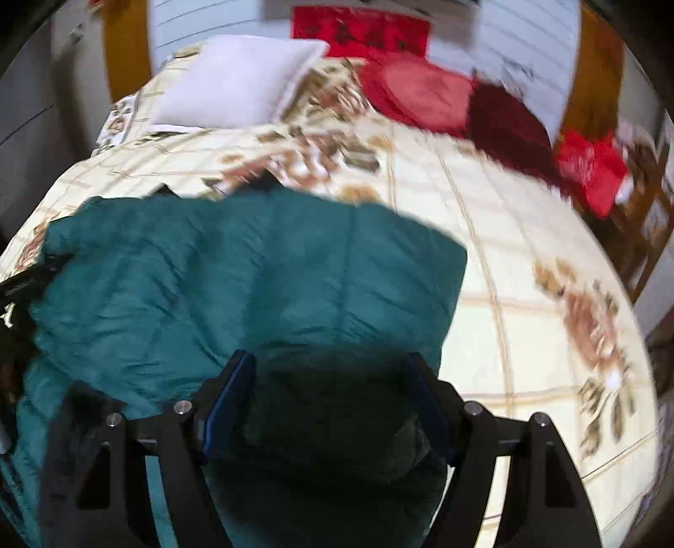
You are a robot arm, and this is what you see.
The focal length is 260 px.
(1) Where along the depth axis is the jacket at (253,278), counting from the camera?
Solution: Close to 13.3 cm.
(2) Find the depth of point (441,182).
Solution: Its depth is about 35.0 cm.
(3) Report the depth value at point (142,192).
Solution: Depth: 31.5 cm.
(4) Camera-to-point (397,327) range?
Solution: Depth: 12.1 cm.
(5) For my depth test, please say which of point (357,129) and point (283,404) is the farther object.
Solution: Point (357,129).
